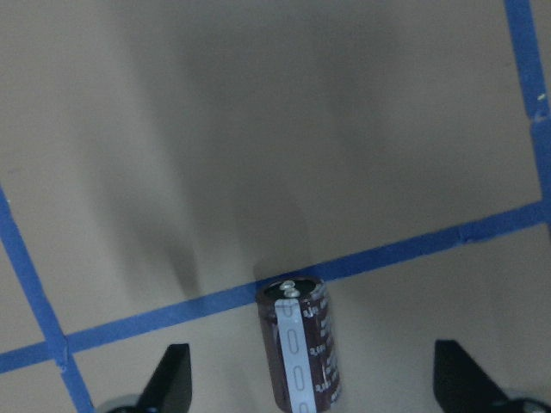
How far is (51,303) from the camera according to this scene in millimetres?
196

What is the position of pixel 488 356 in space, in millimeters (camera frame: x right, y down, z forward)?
(102, 74, 193)

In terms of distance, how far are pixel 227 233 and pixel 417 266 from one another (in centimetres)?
9.1

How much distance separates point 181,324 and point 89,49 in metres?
0.134

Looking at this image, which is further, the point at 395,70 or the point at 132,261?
the point at 132,261

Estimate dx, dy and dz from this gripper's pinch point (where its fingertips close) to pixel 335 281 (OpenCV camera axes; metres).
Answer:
(0.015, -0.022, 0.029)

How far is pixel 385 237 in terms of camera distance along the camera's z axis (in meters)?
0.185

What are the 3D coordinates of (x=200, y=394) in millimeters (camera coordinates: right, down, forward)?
(-40, 96, 202)

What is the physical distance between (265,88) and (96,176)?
0.088m

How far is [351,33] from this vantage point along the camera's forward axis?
0.556 feet

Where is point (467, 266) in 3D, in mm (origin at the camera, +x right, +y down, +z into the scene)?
(88, 28, 185)

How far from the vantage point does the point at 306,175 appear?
0.181m

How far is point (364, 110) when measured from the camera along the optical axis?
0.574 feet

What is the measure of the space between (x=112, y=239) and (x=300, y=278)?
0.300 feet

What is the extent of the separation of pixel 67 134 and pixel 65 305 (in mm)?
83

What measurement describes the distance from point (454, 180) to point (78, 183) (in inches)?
6.77

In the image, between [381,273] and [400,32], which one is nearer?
[400,32]

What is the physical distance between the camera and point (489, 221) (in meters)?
0.181

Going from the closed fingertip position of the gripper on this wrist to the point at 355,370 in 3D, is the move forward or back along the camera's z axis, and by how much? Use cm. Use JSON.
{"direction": "forward", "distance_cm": 3.7}

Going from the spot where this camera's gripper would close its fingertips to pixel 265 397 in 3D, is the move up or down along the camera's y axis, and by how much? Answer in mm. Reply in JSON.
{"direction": "down", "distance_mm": 39}

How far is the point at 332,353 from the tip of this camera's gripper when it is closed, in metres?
0.027

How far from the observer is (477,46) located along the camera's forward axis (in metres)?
0.168

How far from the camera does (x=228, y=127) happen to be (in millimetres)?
179

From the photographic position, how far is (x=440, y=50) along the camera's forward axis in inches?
6.65
